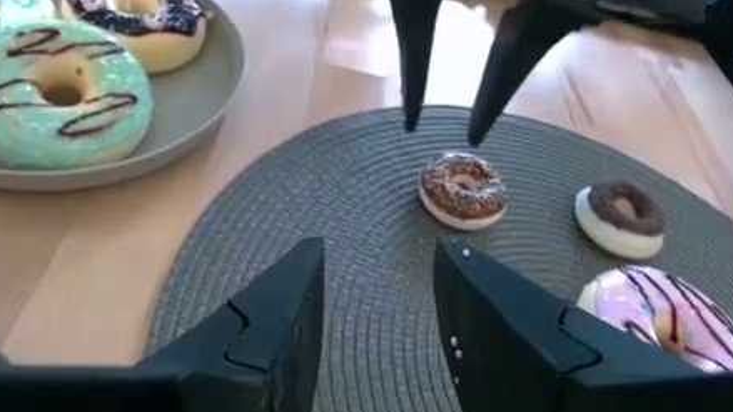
1. Which item is narrower across in real life, the sprinkled donut at pixel (460, 187) or the green-iced donut at pixel (82, 114)?
The sprinkled donut
2. where is the sprinkled donut at pixel (460, 187) relative to the green-iced donut at pixel (82, 114) in camera left/right, up/down, forward/back terms? (Unit: metres) Roughly is fine.
0.18 m to the right, 0.03 m down, 0.04 m forward
